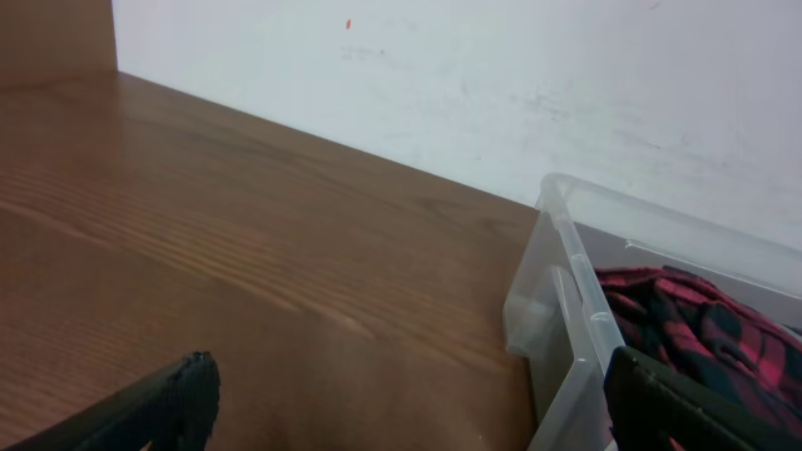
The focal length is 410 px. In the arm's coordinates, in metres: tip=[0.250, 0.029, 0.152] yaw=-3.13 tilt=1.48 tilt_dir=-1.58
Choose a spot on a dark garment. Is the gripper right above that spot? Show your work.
Dark garment: at (699, 332)
Where the gripper would land: below the picture
Gap right in the picture ≈ 0.218 m
Gap up in the picture ≈ 0.125 m
Picture right, in the arm's axes = (cos(yaw), sin(yaw)) = (cos(-3.13), sin(-3.13)) = (-1.000, -0.012)
Picture up, in the arm's axes = (-sin(yaw), cos(yaw)) = (0.012, -1.000)
Move = gap right * picture right + gap up * picture up = 0.218 * (-1.000, -0.012) + 0.125 * (0.012, -1.000) = (-0.216, -0.128) m
New position = tip + move = (0.250, 0.029) + (-0.216, -0.128) = (0.034, -0.099) m
Length of the move = sqrt((-0.216)^2 + (-0.128)^2) = 0.251 m
Lined up (within 0.02 m)? 0.251 >= 0.02, so no
